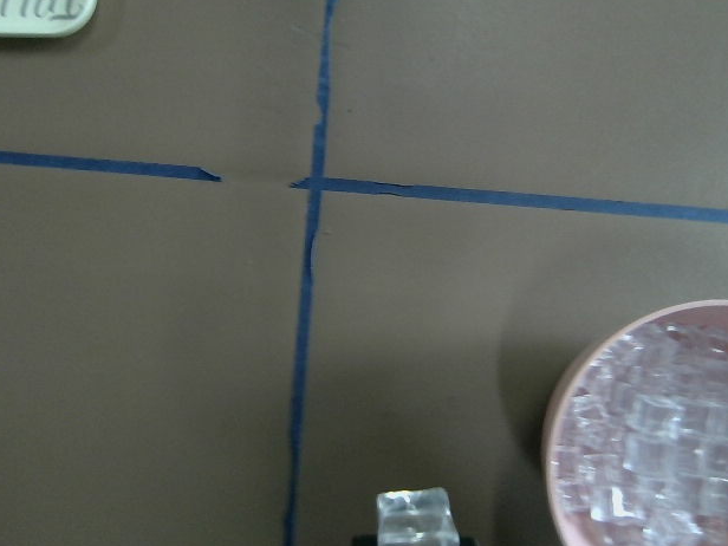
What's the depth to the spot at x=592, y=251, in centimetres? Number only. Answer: 40.9
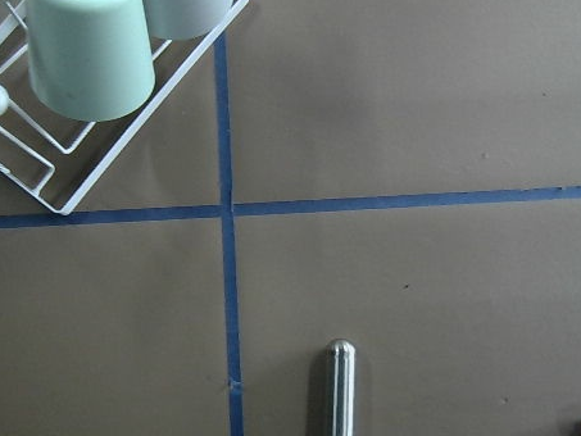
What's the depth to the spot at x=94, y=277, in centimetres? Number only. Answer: 45.2
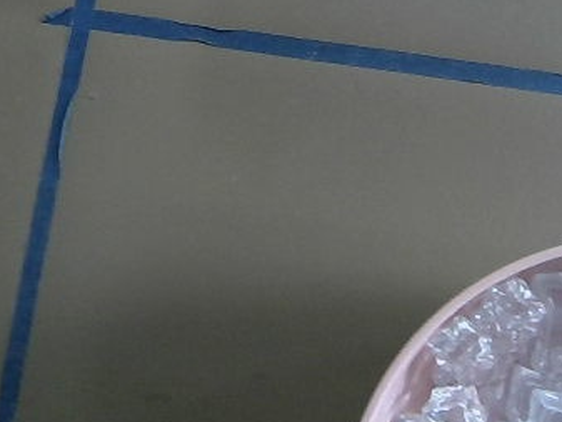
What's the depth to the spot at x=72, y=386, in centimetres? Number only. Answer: 38.3
